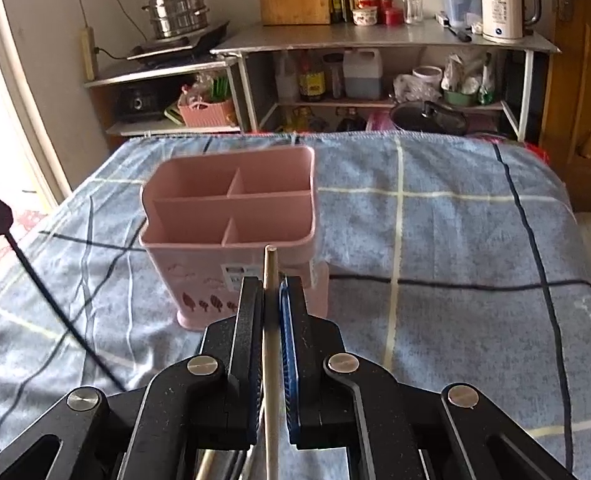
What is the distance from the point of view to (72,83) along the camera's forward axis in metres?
1.325

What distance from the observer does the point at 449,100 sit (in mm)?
1399

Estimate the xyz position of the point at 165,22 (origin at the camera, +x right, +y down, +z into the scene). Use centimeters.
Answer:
(-51.5, -86.1, 129.0)

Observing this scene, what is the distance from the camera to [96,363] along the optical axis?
1.101ft

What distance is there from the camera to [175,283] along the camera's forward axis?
0.332 m

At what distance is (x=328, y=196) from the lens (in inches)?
19.83

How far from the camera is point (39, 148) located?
1329 millimetres

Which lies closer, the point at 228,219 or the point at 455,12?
the point at 228,219

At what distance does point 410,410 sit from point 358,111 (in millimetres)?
1673

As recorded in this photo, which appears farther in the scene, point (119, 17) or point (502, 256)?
point (119, 17)

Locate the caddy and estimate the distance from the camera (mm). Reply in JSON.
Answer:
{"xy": [229, 223], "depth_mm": 320}

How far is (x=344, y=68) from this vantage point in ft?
4.813

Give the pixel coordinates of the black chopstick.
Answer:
(52, 304)

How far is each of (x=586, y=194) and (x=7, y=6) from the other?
2.444 meters

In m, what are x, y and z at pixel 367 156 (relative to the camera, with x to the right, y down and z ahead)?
(0.108, -0.122, 0.560)

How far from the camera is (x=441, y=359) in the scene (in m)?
0.302

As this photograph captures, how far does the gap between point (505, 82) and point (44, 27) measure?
1906 millimetres

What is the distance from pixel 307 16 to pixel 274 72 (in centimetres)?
28.8

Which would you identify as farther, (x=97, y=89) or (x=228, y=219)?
(x=97, y=89)
